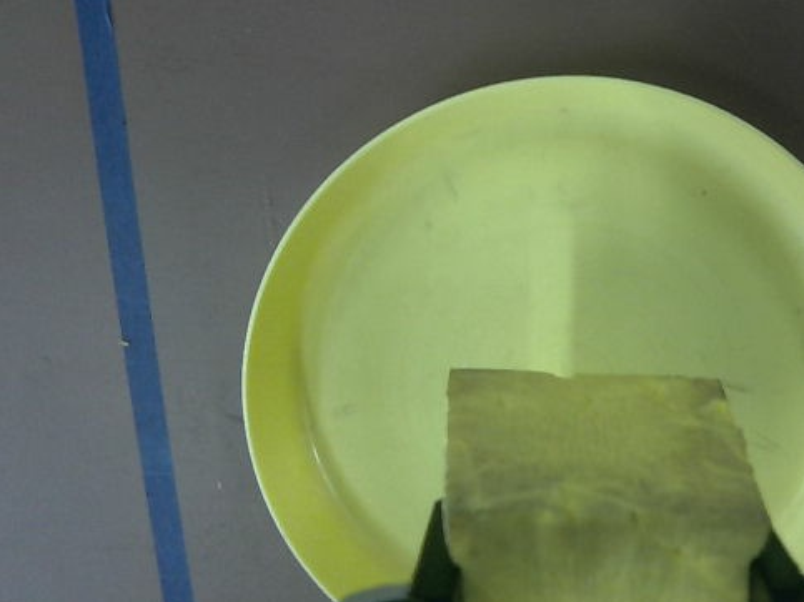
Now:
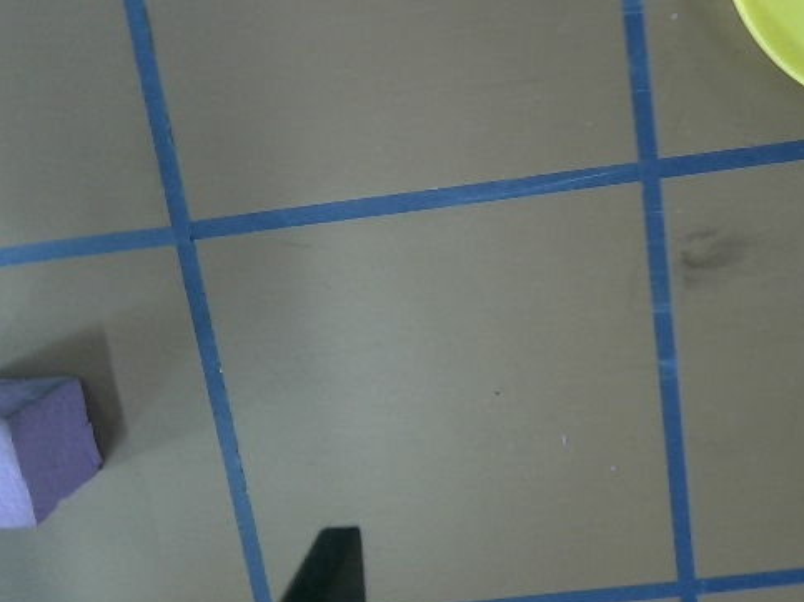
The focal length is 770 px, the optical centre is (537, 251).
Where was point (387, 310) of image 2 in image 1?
out of view
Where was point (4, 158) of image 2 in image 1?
out of view
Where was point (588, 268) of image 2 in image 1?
out of view
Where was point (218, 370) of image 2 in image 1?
out of view
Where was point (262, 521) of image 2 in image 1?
out of view
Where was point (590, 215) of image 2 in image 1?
out of view
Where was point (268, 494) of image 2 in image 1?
out of view
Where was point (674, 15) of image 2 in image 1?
[224, 483]
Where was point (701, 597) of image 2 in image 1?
out of view
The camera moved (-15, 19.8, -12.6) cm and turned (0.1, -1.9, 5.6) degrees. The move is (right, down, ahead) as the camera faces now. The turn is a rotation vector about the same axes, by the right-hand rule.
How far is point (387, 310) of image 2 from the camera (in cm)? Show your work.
Match in image 1: out of view, so can't triangulate
Depth by eye ≈ 41.0 cm
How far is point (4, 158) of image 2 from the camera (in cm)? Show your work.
Match in image 1: out of view, so can't triangulate
Depth by eye ≈ 39.8 cm
